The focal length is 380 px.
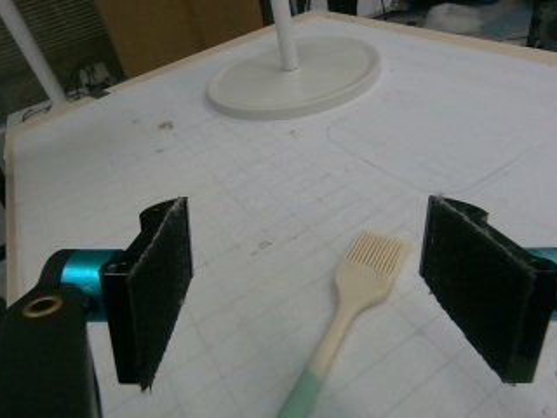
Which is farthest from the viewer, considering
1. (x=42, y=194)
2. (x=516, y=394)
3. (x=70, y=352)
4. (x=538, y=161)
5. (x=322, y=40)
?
(x=322, y=40)

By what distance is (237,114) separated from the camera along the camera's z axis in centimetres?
40.3

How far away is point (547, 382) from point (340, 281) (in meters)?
0.10

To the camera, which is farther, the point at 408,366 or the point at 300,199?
the point at 300,199

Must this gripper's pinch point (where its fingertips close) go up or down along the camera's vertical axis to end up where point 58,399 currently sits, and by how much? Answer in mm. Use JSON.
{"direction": "down", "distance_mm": 17}

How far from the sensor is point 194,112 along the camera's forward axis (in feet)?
1.44

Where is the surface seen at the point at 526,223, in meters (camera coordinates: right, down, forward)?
(0.149, 0.009, 0.229)

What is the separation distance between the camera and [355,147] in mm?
323

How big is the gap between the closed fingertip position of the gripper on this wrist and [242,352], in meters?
0.11

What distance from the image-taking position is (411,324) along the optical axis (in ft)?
0.64

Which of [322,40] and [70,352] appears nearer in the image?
[70,352]

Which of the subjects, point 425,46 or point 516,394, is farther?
point 425,46

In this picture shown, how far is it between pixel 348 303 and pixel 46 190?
1.055 feet

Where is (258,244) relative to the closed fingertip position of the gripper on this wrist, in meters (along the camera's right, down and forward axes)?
(-0.019, 0.018, 0.144)

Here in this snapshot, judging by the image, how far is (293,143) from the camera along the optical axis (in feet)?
1.14

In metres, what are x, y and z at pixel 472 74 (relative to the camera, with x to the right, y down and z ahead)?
(0.195, -0.136, 0.384)

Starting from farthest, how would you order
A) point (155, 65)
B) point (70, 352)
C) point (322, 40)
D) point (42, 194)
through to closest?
point (155, 65) → point (322, 40) → point (42, 194) → point (70, 352)

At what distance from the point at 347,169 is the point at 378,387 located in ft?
0.56

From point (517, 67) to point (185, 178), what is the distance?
34.3 centimetres

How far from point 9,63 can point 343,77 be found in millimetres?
2584

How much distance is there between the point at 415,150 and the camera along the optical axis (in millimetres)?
305

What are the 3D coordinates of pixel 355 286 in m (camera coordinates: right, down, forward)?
(0.042, 0.042, 0.209)

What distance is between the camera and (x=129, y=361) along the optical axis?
7.0cm

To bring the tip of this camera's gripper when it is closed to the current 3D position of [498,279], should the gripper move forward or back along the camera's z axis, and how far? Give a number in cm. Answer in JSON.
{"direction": "back", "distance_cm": 3.8}

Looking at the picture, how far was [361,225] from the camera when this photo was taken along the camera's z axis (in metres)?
0.25

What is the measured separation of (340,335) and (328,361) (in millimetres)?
15

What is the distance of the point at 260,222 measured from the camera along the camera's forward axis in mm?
274
